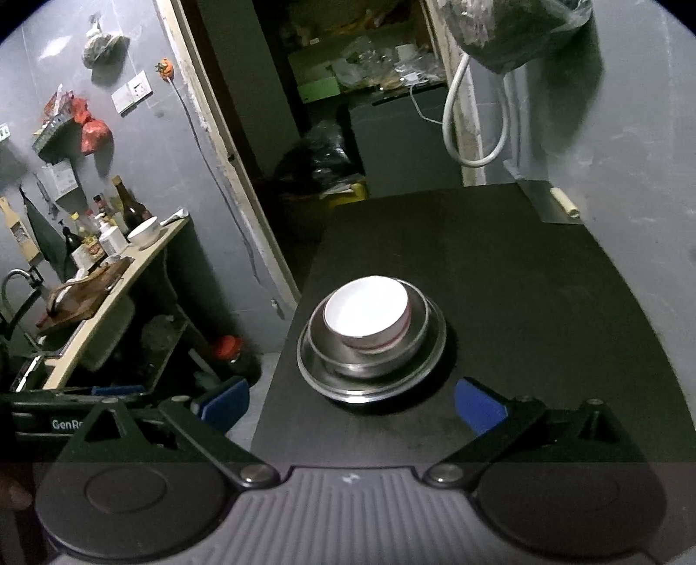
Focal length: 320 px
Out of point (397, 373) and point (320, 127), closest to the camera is point (397, 373).
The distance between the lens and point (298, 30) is 147.5 centimeters.
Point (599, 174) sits 35.6 centimeters from the camera.
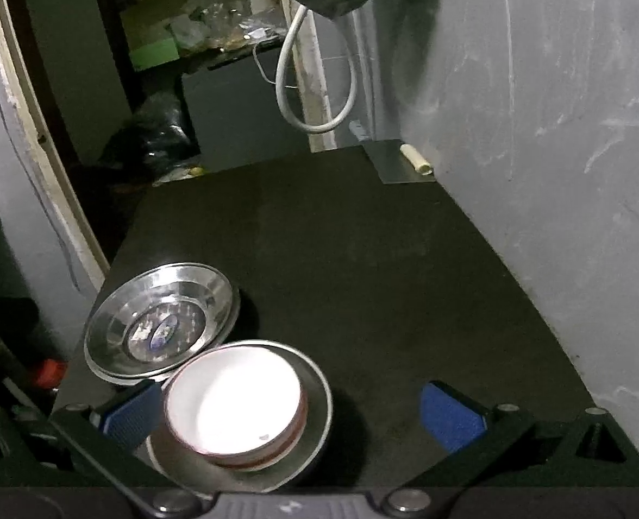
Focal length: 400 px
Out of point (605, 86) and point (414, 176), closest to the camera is point (605, 86).
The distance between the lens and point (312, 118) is 96.4 centimeters.
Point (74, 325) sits 118.0 centimeters from the camera.
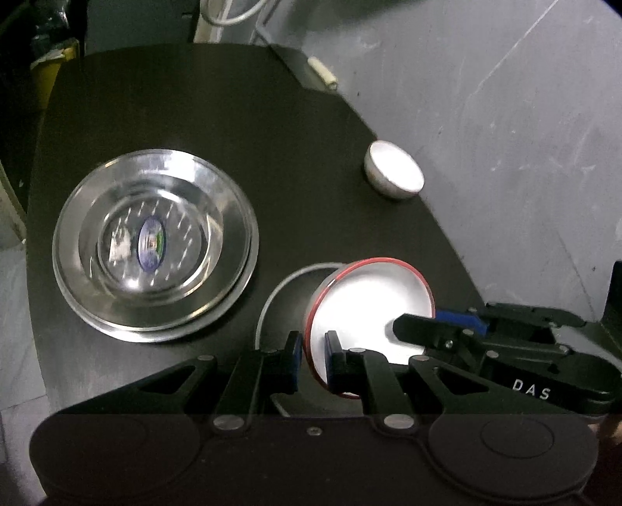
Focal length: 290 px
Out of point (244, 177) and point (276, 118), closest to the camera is point (244, 177).
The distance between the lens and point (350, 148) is 39.0 centimeters.
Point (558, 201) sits 24.8 centimeters from the camera.
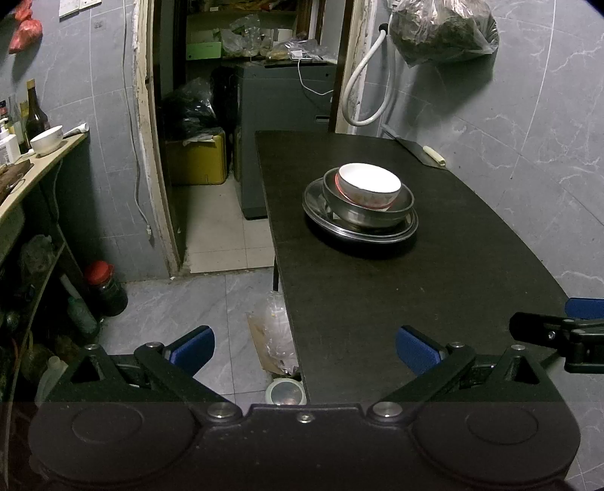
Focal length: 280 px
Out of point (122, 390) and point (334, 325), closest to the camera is point (122, 390).
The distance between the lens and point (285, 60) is 116.2 centimeters.
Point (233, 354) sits 102.3 centimeters from the camera.
